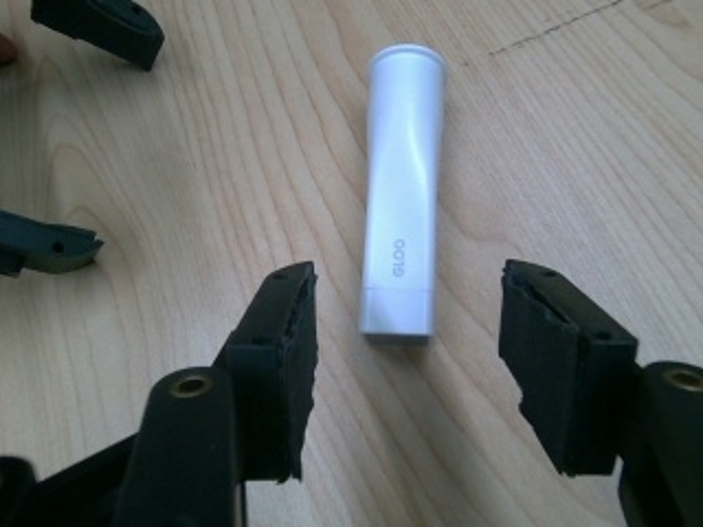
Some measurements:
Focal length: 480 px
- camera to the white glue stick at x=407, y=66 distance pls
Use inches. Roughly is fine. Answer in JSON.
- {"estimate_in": 6}
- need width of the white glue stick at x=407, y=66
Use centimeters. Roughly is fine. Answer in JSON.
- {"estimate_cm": 2}
